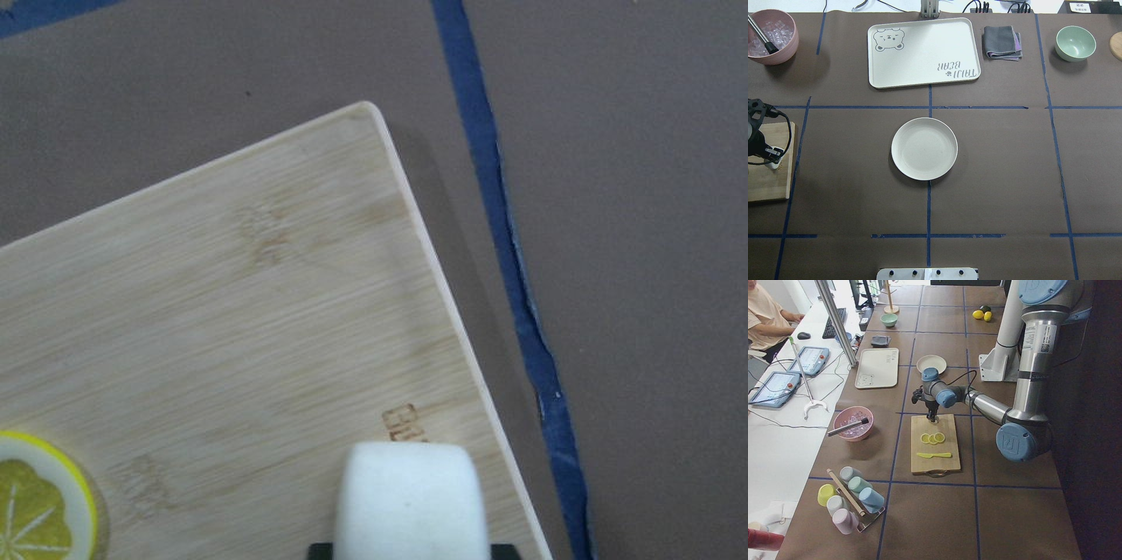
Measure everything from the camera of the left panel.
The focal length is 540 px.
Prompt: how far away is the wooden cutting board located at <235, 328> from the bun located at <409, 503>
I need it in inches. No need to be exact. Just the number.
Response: 3

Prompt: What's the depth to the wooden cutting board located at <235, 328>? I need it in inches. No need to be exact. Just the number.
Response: 6

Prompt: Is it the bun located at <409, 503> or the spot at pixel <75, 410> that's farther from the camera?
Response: spot at pixel <75, 410>

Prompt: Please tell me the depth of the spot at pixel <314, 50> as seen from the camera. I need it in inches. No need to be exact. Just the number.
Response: 6

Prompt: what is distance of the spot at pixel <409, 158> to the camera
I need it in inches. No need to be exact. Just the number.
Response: 7

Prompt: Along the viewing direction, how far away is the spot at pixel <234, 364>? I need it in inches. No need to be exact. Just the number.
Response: 6

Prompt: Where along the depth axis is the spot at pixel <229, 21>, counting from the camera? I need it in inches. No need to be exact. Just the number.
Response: 6

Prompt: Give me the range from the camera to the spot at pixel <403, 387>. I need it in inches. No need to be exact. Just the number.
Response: 6

